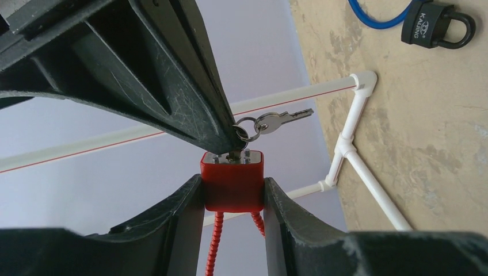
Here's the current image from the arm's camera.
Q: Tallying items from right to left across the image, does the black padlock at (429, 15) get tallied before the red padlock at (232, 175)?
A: yes
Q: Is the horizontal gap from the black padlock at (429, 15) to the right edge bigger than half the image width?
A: no
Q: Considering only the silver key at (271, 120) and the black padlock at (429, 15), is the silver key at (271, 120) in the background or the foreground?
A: the foreground
